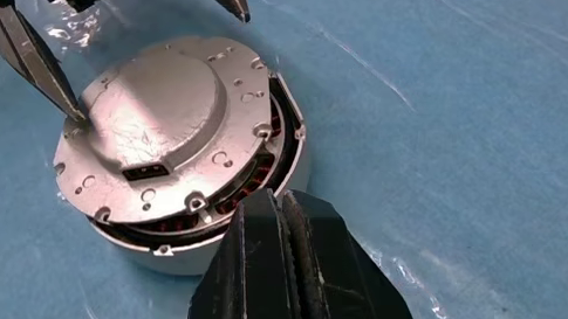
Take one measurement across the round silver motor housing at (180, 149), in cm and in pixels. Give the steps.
Real span ≈ 8.8 cm
Edge pixels: (92, 223), (274, 72)
Span in the image = sqrt((274 - 92)^2 + (223 - 72)^2) = 236 px
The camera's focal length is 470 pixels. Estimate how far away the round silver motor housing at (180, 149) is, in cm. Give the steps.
Distance from the camera = focal length * real span / span in the image = 470 * 8.8 / 236 = 17.5 cm
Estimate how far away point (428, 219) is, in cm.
16.8
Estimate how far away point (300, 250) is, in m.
0.075
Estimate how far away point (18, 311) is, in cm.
19.4
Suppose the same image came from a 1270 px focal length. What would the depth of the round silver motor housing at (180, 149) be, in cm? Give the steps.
Distance from the camera = focal length * real span / span in the image = 1270 * 8.8 / 236 = 47.4 cm
